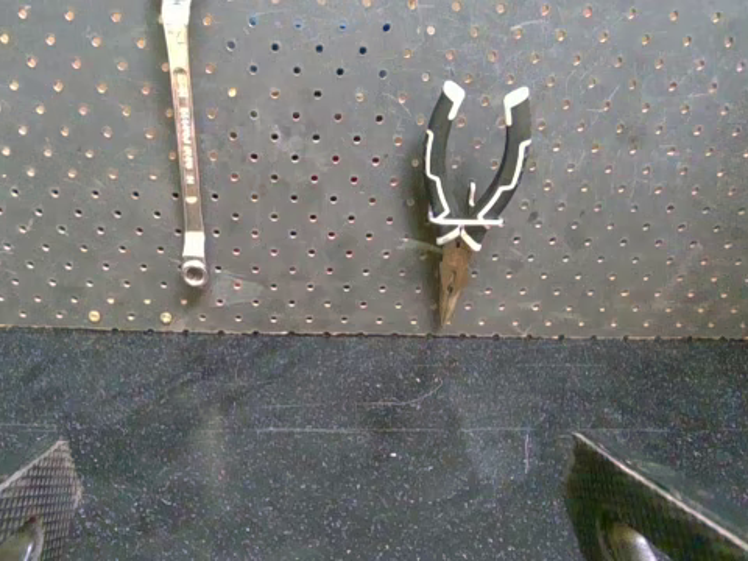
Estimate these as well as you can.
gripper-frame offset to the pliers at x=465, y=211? right by 3.5 inches, down by 1.3 inches and forward by 10.1 inches
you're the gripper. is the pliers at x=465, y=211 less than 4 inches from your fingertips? no
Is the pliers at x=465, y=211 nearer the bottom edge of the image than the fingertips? no
